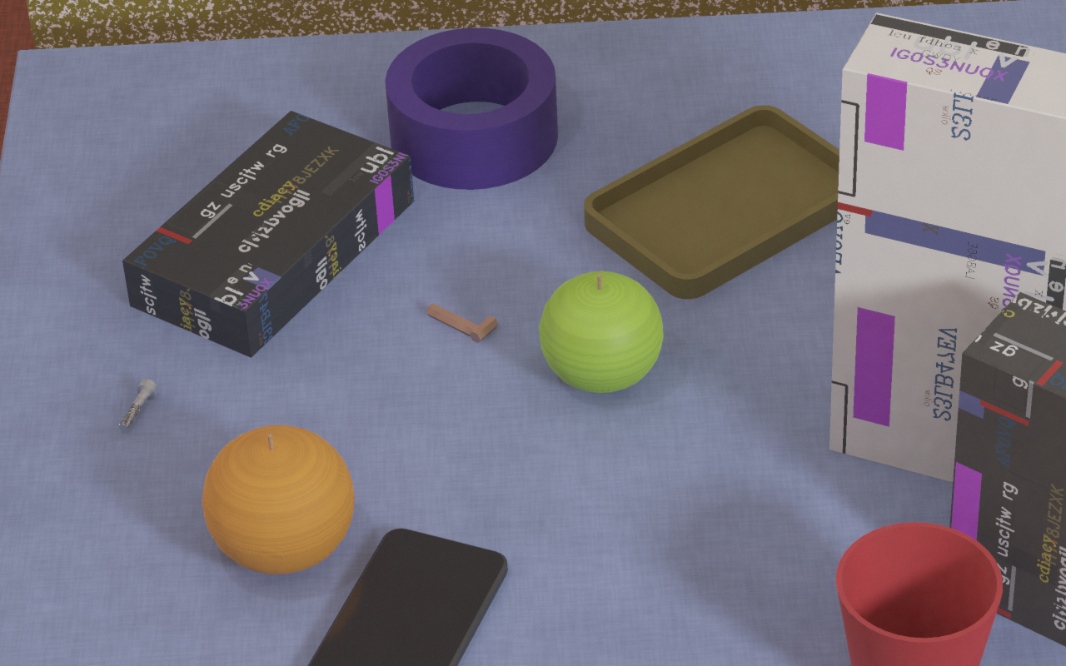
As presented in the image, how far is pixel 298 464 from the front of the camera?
1.675 m

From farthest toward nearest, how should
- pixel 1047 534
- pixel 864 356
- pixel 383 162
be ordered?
1. pixel 383 162
2. pixel 864 356
3. pixel 1047 534

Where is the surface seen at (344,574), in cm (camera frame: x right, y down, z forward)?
(-10.5, 13.5, 171.6)

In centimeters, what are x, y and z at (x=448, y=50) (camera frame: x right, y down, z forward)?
(-5.5, -18.4, 200.5)

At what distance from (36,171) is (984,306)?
66.7cm

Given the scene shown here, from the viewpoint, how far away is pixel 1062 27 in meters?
2.073

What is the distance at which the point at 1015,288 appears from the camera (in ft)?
5.381

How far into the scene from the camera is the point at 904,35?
5.293ft

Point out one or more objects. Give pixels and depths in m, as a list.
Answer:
- tray [719,201]: 1.944 m
- hex key [463,323]: 1.860 m

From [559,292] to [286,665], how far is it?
0.284 metres

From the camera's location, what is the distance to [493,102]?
2035 millimetres

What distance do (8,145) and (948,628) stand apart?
73.9 centimetres

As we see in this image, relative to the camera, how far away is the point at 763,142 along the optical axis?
198.7 centimetres

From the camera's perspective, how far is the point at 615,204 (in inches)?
76.62

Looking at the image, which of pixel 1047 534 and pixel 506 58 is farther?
pixel 506 58

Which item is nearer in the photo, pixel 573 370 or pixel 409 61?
pixel 573 370

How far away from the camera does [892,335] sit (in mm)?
1698

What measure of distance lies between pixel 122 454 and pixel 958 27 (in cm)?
66.0
